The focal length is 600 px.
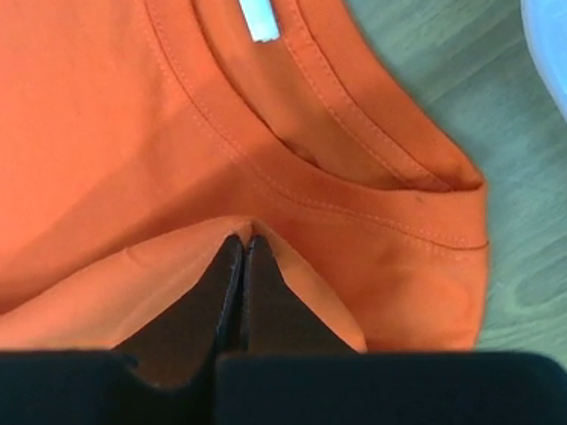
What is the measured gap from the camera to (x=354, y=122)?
23.1 centimetres

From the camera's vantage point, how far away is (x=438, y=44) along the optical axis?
0.716ft

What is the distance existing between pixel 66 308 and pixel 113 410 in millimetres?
267

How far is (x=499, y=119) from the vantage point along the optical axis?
0.735 feet

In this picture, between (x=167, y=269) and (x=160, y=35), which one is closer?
(x=160, y=35)

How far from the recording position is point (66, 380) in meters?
0.034

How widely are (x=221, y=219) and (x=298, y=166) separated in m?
0.041

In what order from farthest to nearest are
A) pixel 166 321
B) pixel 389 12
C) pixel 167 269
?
pixel 167 269
pixel 389 12
pixel 166 321

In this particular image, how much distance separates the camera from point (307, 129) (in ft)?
0.778

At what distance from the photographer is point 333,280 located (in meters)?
0.261

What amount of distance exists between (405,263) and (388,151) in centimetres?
4.9

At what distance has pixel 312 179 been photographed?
0.243 meters

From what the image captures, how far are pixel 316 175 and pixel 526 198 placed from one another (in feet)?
0.269

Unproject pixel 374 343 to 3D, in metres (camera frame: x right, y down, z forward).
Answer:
(0.040, 0.057, 0.267)

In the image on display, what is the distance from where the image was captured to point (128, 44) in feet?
0.800

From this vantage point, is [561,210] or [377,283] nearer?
[561,210]

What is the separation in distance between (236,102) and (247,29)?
3.0 cm

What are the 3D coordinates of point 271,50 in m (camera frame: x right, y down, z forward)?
(-0.005, -0.063, 0.230)

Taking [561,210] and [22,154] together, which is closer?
[561,210]

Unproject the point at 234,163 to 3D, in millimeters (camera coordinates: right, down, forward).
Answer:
(-21, -21, 253)

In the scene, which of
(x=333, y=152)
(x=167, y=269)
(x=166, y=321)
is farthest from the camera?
(x=167, y=269)

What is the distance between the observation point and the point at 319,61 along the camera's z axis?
0.227m

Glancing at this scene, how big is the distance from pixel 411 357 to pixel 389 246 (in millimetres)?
216
